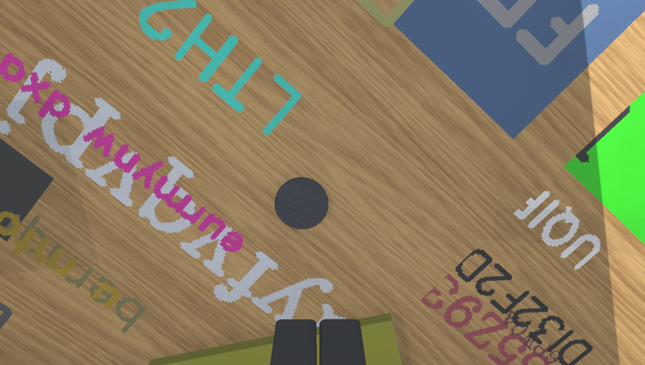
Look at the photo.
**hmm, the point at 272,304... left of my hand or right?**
left

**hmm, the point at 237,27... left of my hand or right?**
left

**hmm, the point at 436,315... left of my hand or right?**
right

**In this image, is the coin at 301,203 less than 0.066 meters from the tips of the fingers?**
No

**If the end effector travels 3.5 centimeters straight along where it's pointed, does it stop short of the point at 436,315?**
Yes

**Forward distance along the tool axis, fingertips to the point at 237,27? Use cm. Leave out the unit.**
8.9

